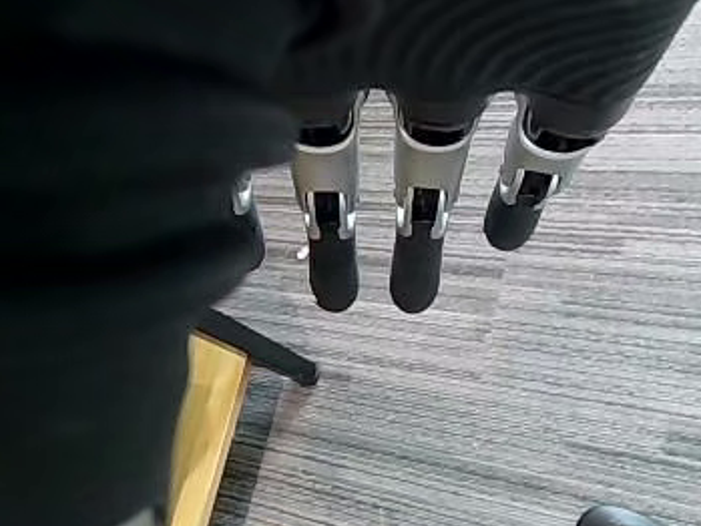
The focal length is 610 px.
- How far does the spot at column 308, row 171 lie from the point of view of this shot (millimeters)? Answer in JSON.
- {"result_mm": 124}
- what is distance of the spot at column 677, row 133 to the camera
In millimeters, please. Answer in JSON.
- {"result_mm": 606}
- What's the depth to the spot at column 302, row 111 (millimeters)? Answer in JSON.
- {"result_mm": 80}
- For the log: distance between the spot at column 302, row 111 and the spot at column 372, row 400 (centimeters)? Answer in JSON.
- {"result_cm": 57.0}
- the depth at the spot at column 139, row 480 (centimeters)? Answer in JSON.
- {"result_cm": 5.3}
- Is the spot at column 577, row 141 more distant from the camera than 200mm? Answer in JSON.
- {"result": false}
